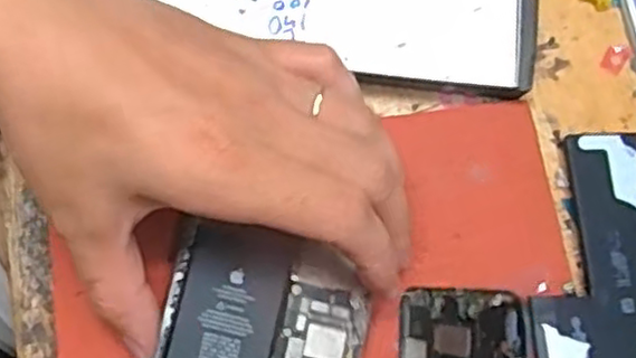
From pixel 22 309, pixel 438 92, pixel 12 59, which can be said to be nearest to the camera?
pixel 12 59

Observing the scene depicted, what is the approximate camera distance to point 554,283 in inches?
12.21

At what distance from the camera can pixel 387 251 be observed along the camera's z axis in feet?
0.852

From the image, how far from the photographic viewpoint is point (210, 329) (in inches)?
11.26

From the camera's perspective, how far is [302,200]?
24.1 cm

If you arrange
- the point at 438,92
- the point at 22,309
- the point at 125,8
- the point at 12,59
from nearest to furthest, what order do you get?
the point at 12,59, the point at 125,8, the point at 22,309, the point at 438,92

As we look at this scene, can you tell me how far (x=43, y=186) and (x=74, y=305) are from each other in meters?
0.066

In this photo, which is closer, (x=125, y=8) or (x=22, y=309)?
(x=125, y=8)

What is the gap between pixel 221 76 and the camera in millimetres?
250

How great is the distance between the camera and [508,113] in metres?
0.321

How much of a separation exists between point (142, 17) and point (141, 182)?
2.30 inches

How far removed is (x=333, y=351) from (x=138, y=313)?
7.6 centimetres

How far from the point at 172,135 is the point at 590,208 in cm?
17.9

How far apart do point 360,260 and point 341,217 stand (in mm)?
19

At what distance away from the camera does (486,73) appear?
323mm

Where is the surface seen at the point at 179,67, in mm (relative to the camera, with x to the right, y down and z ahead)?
(-46, -37, 245)

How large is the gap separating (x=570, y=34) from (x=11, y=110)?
23.7 centimetres

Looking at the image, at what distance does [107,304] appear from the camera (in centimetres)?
26.4

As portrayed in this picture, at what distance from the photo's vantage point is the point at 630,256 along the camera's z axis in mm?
314

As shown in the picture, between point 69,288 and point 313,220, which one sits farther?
point 69,288

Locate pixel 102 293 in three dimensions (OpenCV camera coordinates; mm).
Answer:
(-76, 40, 263)

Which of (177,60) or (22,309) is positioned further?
(22,309)

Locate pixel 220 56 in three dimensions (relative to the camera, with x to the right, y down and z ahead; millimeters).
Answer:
(-34, -43, 257)
